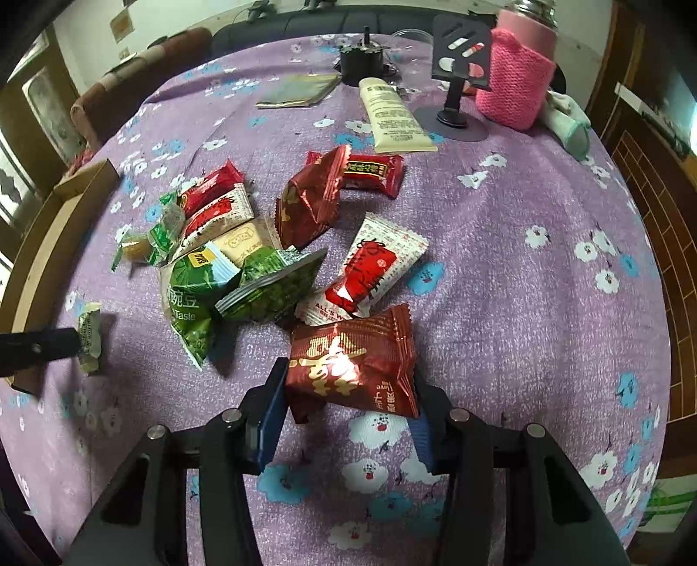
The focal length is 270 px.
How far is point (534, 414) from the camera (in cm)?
10.0
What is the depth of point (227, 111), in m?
0.272
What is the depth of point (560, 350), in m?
0.111
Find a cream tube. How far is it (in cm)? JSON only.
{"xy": [397, 132], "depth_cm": 19.1}
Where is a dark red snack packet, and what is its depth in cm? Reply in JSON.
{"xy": [359, 362], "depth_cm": 9.2}
